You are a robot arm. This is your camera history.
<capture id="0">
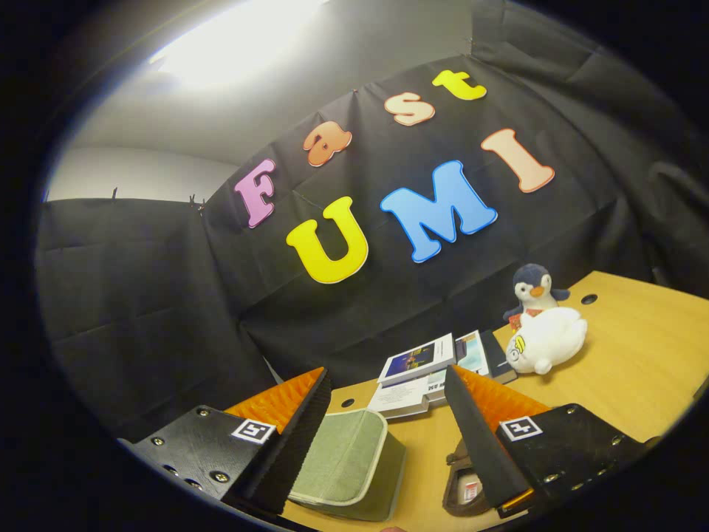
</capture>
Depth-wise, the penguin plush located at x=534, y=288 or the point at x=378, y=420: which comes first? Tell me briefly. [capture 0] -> The point at x=378, y=420 is closer.
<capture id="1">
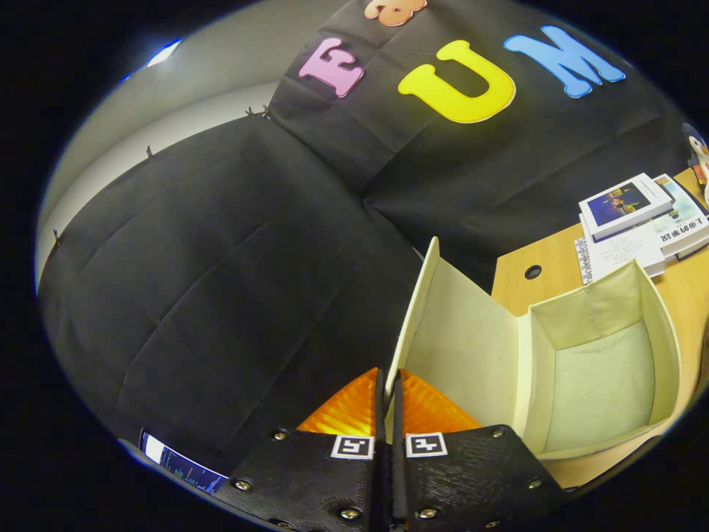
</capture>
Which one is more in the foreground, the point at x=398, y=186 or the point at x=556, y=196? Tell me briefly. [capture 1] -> The nearer one is the point at x=556, y=196.
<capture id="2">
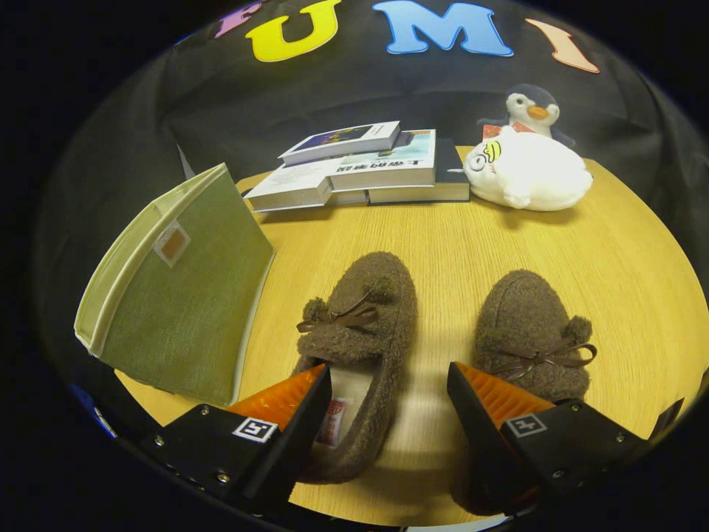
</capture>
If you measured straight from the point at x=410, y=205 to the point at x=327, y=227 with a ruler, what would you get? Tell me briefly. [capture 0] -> Just about 0.343 m.
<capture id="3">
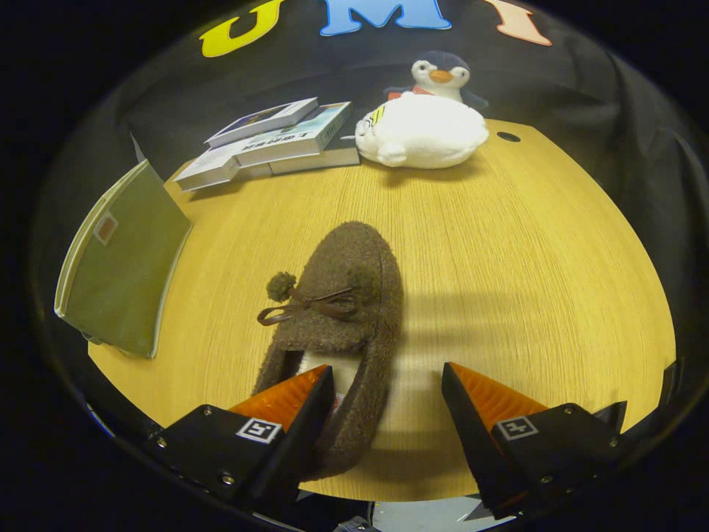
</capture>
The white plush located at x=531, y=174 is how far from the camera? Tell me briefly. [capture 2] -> 0.225 m, roughly.
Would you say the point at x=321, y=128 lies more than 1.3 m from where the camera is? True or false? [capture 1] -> False.
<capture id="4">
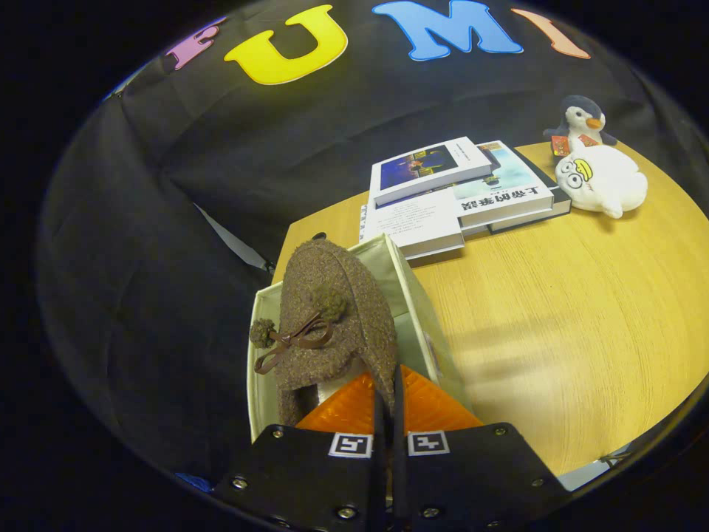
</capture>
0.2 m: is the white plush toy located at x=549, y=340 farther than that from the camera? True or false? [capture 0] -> True.
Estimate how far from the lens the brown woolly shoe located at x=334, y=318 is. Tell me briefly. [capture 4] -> Somewhere near 0.138 m.
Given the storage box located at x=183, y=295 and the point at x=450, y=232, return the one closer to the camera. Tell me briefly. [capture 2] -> It's the storage box located at x=183, y=295.
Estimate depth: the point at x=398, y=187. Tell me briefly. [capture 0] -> Roughly 0.842 m.
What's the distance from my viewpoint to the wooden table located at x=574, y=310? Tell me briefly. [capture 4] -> The depth is 0.220 m.
